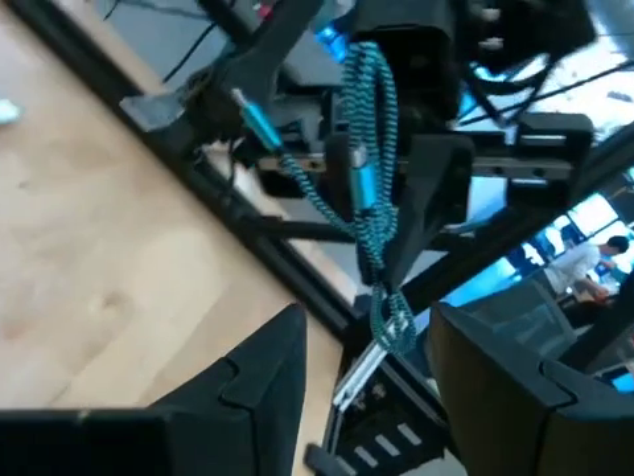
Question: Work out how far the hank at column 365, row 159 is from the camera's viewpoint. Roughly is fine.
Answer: Its depth is about 6 inches.

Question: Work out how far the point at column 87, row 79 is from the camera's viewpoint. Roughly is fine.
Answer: Its depth is about 22 inches.

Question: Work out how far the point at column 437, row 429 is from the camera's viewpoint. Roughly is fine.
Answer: Its depth is about 25 inches.

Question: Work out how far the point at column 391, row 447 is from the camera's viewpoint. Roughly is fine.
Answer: Its depth is about 26 inches.

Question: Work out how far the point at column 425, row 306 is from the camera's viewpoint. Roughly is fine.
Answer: Its depth is about 23 inches.

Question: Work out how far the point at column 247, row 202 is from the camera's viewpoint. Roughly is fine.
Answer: Its depth is about 25 inches.

